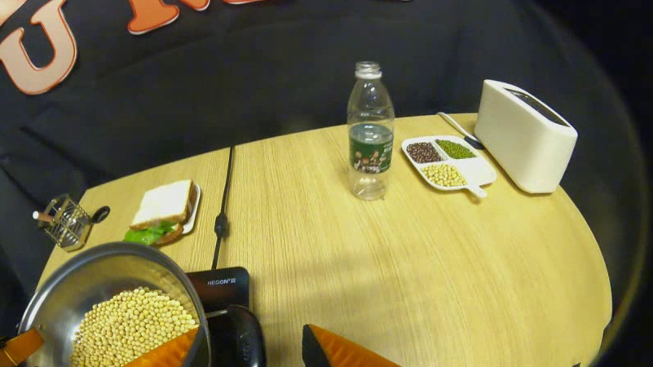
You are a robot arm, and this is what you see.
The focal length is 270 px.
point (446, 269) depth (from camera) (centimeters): 24.8
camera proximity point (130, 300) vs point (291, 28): point (130, 300)
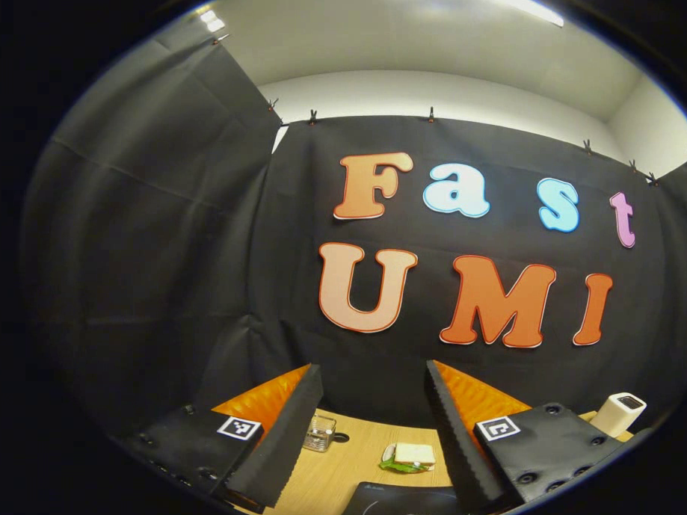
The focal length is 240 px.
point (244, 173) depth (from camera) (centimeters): 83.5
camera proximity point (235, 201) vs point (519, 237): point (519, 237)
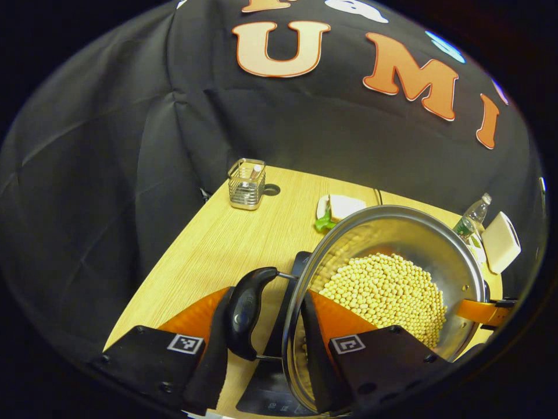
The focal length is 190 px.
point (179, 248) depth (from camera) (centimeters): 30.5
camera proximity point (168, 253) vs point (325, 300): point (325, 300)
